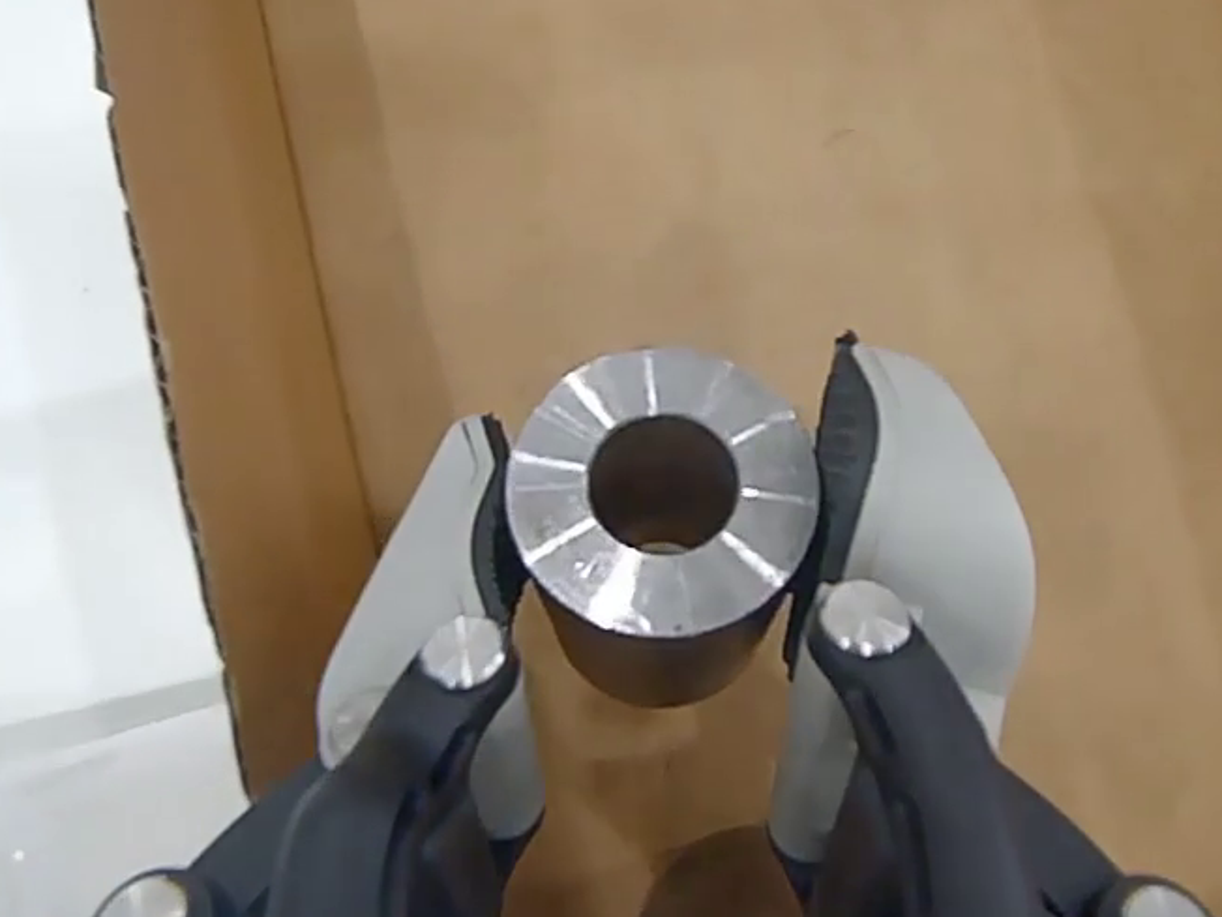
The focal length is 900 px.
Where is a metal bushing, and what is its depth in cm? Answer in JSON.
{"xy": [638, 599], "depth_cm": 10.4}
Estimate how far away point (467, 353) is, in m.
0.17
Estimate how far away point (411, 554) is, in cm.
10.3
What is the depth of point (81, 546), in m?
0.17
